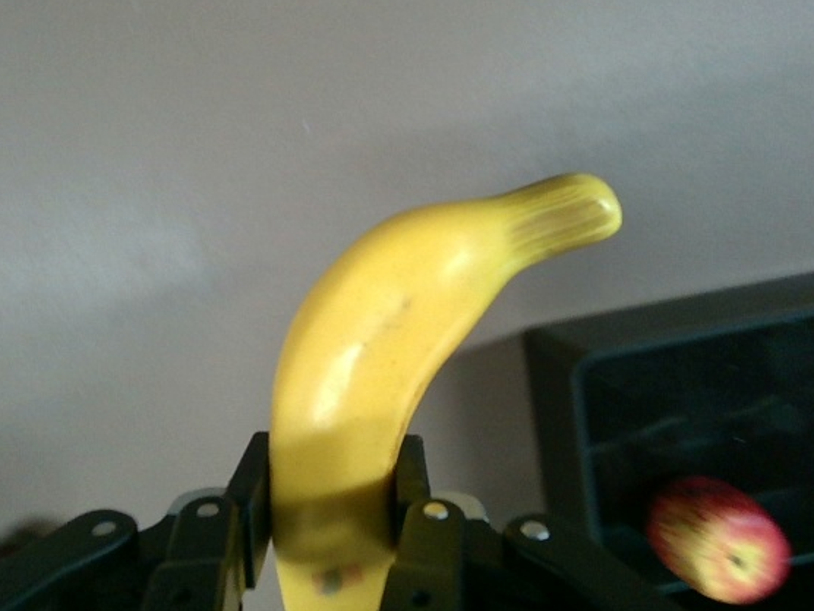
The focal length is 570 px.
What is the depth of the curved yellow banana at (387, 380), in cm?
14.0
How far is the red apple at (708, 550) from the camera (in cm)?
37.3
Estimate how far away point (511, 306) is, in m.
0.394
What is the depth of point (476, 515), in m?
0.126
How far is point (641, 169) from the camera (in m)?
0.388
